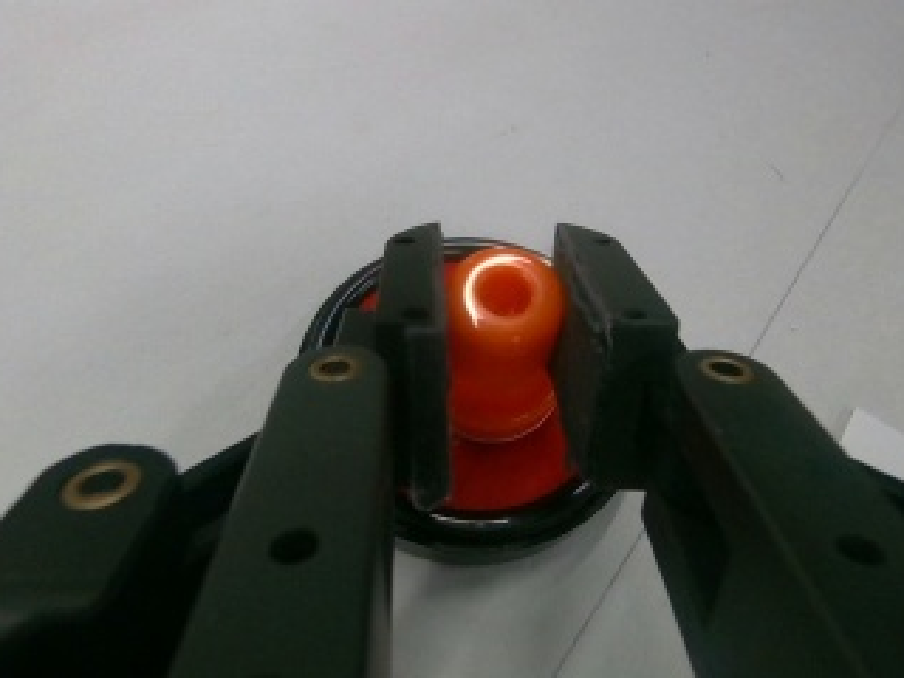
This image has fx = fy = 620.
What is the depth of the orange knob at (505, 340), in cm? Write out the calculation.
Actual size ≈ 3.1 cm
Endpoints: (505, 250), (505, 439)
Size in the image = 439 - 250 = 189 px
Distance = focal length × actual size / size in the image = 620 × 3.1 / 189 = 10.2 cm
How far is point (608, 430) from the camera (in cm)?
8.2
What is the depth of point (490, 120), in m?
0.178
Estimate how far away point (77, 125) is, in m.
0.167
